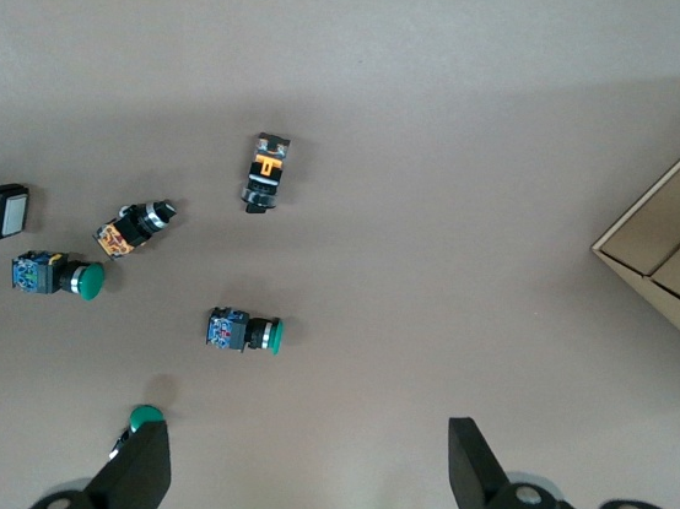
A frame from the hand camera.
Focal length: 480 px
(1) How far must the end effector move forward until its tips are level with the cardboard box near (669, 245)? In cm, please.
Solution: 27.5 centimetres.
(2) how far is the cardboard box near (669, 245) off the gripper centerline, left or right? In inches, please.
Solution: 12.5 inches to the right.
